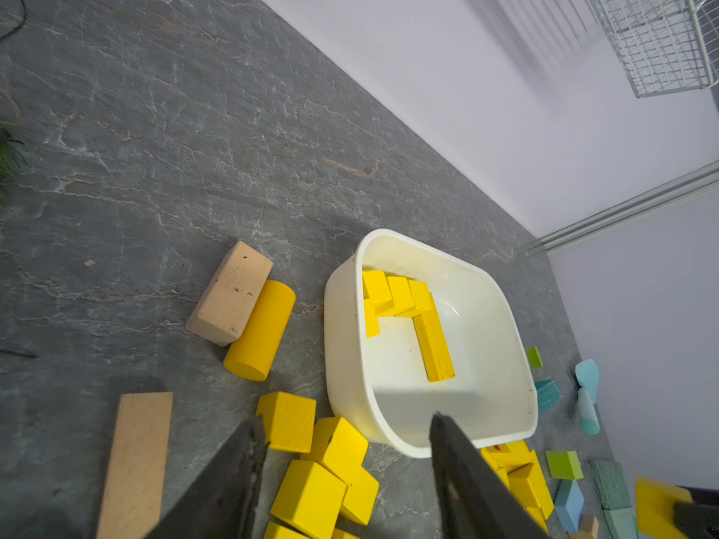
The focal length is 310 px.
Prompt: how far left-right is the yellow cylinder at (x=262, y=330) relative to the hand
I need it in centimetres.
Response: 5.2 centimeters to the left

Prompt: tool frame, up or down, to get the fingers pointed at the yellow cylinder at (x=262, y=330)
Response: down

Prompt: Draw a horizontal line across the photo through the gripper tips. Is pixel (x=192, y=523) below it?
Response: yes

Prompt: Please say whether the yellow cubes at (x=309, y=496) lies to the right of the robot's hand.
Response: no

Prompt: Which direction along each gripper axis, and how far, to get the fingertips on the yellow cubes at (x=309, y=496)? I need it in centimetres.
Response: 1.8 centimeters to the left, then 11.1 centimeters down, then 4.1 centimeters forward

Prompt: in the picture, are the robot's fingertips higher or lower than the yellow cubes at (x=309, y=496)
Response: higher

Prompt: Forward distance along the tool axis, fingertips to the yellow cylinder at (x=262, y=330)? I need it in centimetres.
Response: 10.1 centimeters

